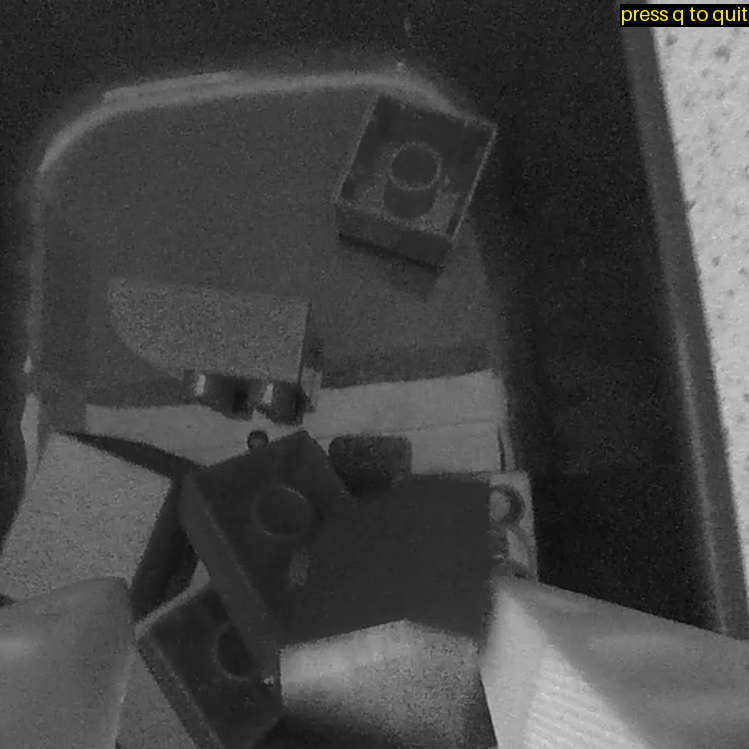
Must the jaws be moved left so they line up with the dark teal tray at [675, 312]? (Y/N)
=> N.
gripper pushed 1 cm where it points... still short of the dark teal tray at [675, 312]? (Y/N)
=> Y.
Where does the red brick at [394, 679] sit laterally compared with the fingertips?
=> Relative to the jaws, the side-to-side position of the red brick at [394, 679] is 1.2 cm right.
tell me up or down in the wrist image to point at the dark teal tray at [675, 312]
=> Per the wrist feed, pointing the jaws at the dark teal tray at [675, 312] needs a move up.
